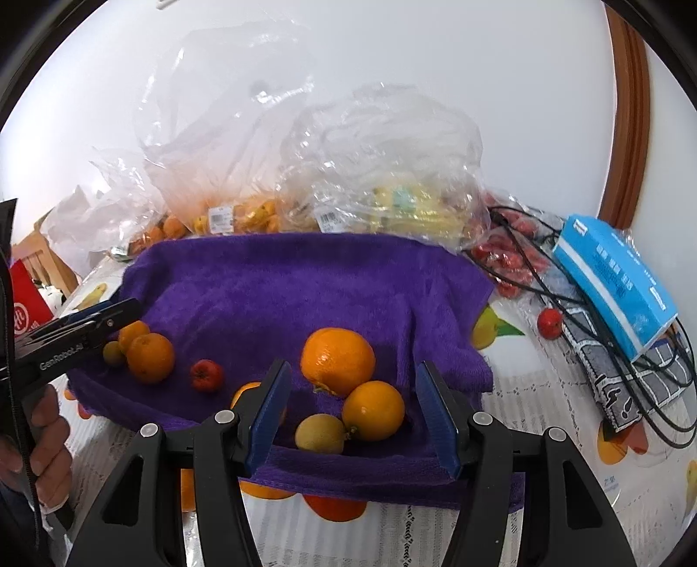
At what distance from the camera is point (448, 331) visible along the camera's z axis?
158 millimetres

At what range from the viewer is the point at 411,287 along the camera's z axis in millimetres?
233

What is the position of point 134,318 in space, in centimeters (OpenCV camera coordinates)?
(-17.2, 1.7, 15.9)

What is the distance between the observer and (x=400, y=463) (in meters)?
0.10

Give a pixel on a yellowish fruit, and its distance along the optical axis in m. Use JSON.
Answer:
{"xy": [320, 434], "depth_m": 0.122}

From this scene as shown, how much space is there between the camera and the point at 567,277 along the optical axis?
215mm

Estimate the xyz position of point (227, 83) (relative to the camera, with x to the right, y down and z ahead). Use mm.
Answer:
(-150, -253, 215)

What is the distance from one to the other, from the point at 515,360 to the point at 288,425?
171 millimetres

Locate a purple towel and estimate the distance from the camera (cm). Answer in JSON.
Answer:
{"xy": [283, 288], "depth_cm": 24.9}

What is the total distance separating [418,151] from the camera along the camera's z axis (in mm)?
182

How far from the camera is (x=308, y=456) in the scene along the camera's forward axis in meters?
0.10

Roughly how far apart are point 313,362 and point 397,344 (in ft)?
0.23

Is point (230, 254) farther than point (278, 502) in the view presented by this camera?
Yes

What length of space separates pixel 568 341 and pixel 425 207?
18.0cm

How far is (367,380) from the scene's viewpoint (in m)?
0.15

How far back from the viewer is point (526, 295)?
0.732 feet

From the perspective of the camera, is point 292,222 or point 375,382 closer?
point 375,382

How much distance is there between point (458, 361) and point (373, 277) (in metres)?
0.14

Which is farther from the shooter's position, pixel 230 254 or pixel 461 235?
pixel 230 254

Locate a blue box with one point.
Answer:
[610,279]

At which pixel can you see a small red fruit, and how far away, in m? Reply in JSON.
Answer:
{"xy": [207, 375], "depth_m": 0.154}
